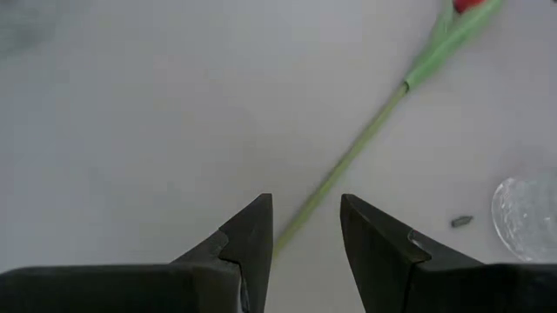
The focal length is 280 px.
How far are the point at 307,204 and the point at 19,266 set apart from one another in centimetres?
15.5

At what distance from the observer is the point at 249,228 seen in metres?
0.076

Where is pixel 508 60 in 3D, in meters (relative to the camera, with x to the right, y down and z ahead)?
(0.199, -0.087, 0.244)

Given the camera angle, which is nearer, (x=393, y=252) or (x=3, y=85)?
(x=393, y=252)

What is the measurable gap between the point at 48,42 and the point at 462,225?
11.69 inches

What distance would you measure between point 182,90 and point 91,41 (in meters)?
0.067

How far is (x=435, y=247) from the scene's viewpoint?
6.5cm

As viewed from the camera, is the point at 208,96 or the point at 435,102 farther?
the point at 435,102

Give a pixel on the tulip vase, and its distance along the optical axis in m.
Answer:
(526, 218), 0.186 m

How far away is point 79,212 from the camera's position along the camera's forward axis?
0.153 meters

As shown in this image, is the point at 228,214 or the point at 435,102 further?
the point at 435,102

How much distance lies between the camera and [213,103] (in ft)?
0.604

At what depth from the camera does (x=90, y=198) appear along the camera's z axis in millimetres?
156

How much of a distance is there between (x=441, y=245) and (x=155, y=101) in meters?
0.172

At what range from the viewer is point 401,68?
0.721 feet

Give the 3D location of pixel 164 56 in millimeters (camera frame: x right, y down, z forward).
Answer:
(-78, -69, 187)

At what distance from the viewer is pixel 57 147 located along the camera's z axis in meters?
0.160

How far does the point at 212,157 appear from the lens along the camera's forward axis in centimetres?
17.4
